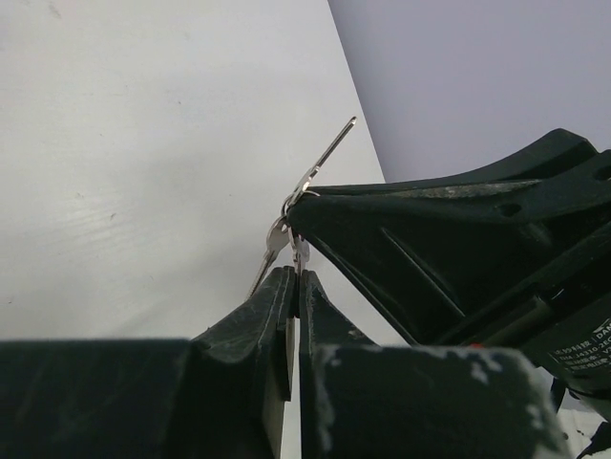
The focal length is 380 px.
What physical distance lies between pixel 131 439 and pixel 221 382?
0.051ft

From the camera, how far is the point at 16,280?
7.31 inches

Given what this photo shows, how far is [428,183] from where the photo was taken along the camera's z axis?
15.5cm

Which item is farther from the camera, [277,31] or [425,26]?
[425,26]

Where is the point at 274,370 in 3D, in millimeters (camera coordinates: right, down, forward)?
(-7, 27, 73)

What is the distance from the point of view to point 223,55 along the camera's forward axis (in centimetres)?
35.9

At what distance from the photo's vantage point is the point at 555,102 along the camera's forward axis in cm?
54.4

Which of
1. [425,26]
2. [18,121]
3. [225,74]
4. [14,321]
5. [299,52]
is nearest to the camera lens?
[14,321]

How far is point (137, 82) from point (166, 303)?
0.531ft

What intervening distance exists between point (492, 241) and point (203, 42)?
315 mm

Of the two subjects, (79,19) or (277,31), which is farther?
(277,31)

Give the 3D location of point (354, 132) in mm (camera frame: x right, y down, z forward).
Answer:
(70, -157, 584)

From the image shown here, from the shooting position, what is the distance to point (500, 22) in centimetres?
55.2

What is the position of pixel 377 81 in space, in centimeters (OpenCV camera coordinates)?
(12.2, -27.1, 66.8)

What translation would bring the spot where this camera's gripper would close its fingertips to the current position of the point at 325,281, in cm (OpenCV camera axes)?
(2.2, 3.8, 27.0)

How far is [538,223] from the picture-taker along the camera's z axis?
0.430 feet

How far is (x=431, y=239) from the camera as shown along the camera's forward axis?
144mm

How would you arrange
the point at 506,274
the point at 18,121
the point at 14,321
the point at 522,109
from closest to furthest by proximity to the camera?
1. the point at 506,274
2. the point at 14,321
3. the point at 18,121
4. the point at 522,109

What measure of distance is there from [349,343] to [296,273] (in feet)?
0.203

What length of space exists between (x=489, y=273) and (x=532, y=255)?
16 millimetres

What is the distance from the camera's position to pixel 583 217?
0.129 m

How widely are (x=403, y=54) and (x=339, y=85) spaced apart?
0.492ft

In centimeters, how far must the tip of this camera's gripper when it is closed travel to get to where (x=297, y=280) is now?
2.1

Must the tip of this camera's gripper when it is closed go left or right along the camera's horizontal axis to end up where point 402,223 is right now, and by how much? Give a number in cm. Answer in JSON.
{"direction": "right", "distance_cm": 4.0}

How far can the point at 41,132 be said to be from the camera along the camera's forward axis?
8.29 inches

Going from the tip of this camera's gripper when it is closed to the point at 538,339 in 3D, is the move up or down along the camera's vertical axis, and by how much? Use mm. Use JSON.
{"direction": "down", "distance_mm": 23}

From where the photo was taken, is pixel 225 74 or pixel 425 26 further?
pixel 425 26
